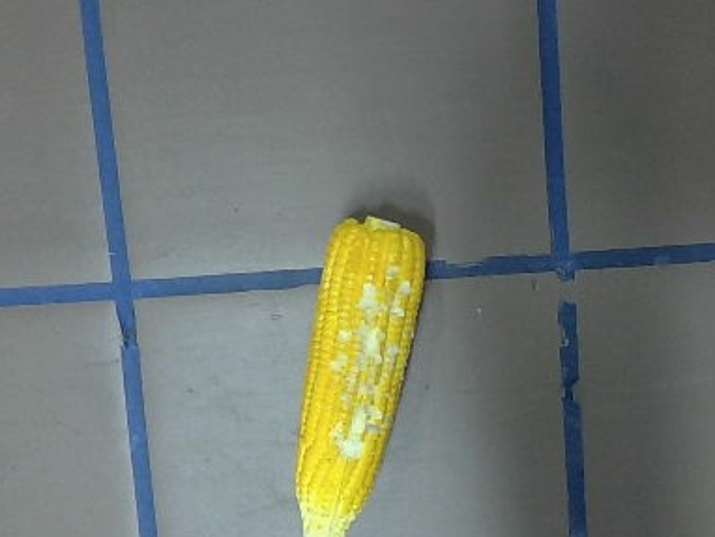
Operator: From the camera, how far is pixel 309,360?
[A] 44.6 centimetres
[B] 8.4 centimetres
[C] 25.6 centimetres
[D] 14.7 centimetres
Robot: [A] 44.6 centimetres
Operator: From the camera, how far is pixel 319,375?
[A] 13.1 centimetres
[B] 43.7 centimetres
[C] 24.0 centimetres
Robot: [B] 43.7 centimetres
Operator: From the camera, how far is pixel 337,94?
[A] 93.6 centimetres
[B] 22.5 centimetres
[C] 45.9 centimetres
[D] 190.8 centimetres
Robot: [C] 45.9 centimetres
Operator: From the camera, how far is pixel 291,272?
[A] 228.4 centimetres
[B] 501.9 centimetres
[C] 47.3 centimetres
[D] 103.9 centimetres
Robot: [C] 47.3 centimetres
